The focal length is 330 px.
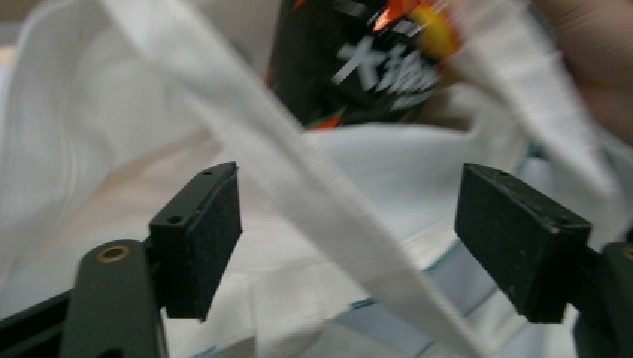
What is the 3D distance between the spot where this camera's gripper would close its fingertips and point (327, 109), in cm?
7.9

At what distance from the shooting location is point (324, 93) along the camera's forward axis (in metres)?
0.174

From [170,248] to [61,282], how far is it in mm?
156

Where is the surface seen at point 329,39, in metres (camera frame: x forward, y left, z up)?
(0.162, -0.007, 0.070)

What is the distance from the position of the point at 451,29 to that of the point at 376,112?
0.200 ft

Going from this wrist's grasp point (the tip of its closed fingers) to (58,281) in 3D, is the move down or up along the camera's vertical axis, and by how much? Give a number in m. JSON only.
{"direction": "down", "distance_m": 0.048}

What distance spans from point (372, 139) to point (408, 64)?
0.145 feet

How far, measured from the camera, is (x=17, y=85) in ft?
0.508

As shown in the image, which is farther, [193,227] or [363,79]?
[363,79]

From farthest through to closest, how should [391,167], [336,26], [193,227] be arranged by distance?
[391,167], [336,26], [193,227]

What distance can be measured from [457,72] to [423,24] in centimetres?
5.2

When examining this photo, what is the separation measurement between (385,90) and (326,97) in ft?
0.106

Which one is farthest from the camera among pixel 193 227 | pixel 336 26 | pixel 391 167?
pixel 391 167

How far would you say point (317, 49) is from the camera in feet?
0.547

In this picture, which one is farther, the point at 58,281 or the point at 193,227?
the point at 58,281

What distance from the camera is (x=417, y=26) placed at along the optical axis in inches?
6.38

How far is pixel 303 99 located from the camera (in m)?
0.180

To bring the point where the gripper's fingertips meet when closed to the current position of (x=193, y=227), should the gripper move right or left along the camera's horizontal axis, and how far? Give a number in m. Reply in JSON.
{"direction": "left", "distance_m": 0.035}

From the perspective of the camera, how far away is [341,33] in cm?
16.0

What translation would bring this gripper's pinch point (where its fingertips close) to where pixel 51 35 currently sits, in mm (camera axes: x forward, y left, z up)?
(49, 143, 80)

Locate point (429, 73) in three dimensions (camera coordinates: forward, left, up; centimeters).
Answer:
(18.7, -6.5, 6.1)

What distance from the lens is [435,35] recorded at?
6.72 inches

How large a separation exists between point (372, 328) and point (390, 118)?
0.121 m

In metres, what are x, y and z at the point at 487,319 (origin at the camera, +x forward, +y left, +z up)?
(0.199, -0.106, -0.087)

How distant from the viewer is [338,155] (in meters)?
0.175

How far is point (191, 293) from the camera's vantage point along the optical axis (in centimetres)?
7.1

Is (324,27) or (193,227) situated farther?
(324,27)
